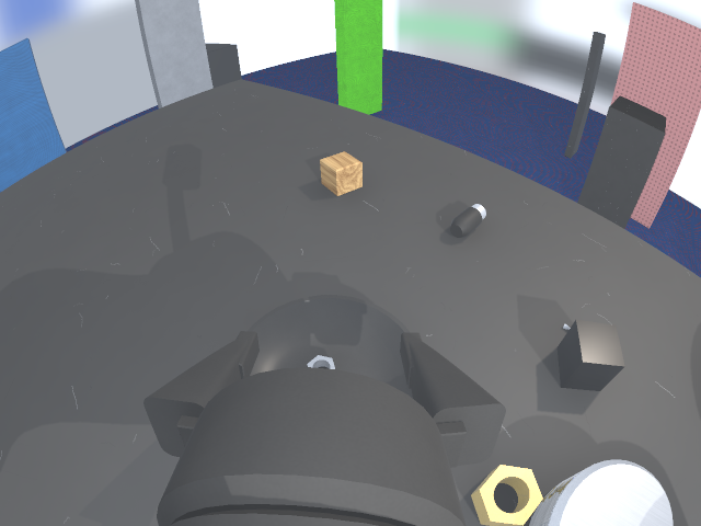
Question: Please tell me the depth of the cube at [341, 173] as seen from the camera. Give it in cm. Answer in a sentence.
Answer: I'd estimate 35.3 centimetres.

Question: The plug at [468, 220] is how far from the camera (cm)? Tell me briefly.
Answer: Somewhere near 30.7 centimetres.

Question: What's the camera depth reading for the nut at [322, 362] (cm)? Answer in a sentence.
Answer: I'd estimate 22.2 centimetres.

Question: How much further from the camera does the point at [165, 27] appear to be than the block at [589, 356] (cm)? Tell me briefly.
Answer: 102.5 centimetres more distance.

Question: Depth estimate for the point at [570, 191], please. Give it in cm. Answer in a sentence.
Answer: The depth is 201.4 centimetres.

Question: Figure out the depth difference between the point at [378, 0] and the closer point at [651, 127]
Give it in cm. Answer in a sentence.
Answer: The point at [378, 0] is 113.6 centimetres farther back.

Question: Given the point at [302, 292] and the point at [560, 221], return the one farther from the camera. Answer in a sentence.
Answer: That's the point at [560, 221].

Question: From this vantage point, how far off is the point at [58, 144] (cm)? Tell me briefly.
Answer: Roughly 131.6 centimetres.

